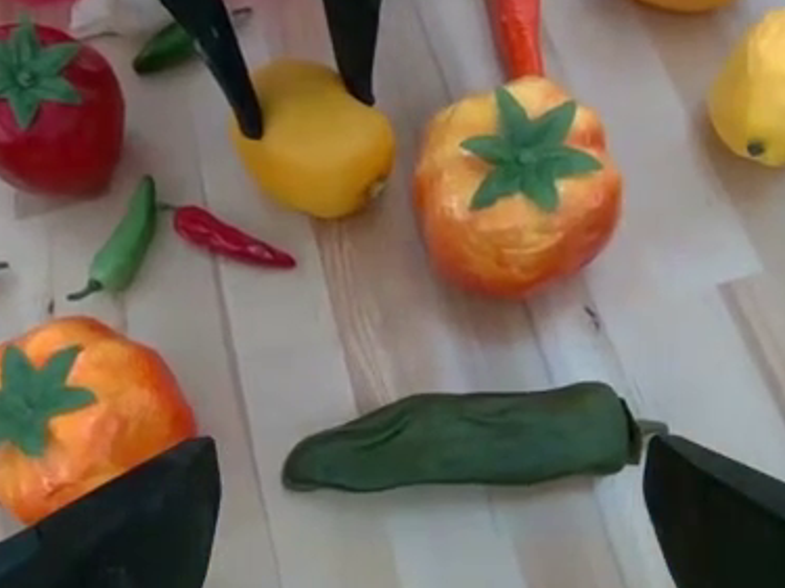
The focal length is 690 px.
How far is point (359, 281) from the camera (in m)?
0.291
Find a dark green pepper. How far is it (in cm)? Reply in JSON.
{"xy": [455, 438], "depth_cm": 23.7}
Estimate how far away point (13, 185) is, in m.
0.294
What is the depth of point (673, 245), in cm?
28.4
